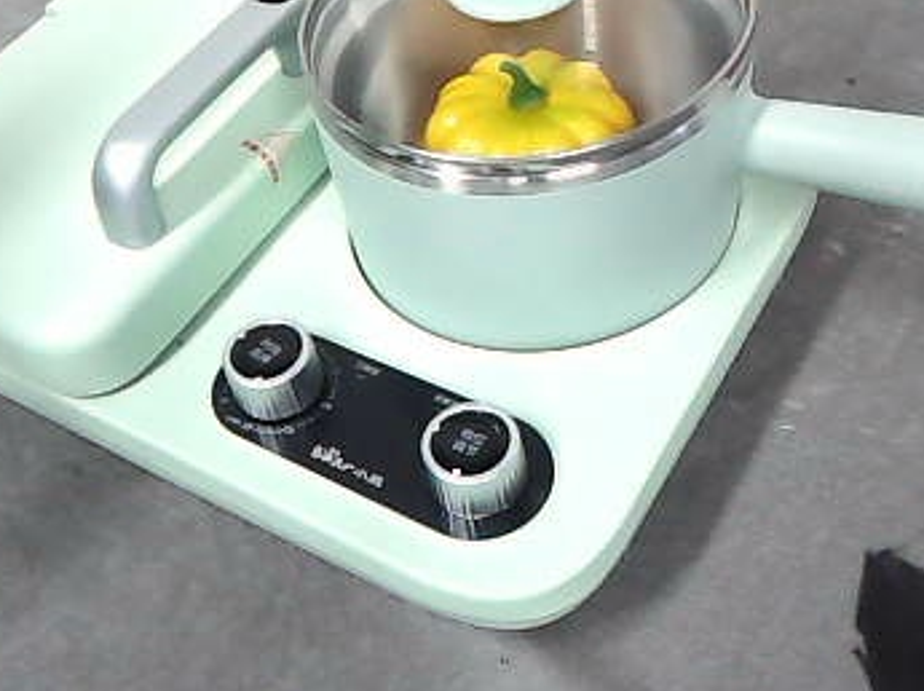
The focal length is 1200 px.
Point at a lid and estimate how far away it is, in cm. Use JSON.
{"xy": [528, 1], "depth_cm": 40.0}
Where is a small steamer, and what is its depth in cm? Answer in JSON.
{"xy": [536, 242], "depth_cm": 39.5}
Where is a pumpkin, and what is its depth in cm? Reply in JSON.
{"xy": [528, 105], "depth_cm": 44.3}
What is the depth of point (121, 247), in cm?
45.8
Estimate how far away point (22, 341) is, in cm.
44.5
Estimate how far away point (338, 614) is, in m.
0.44
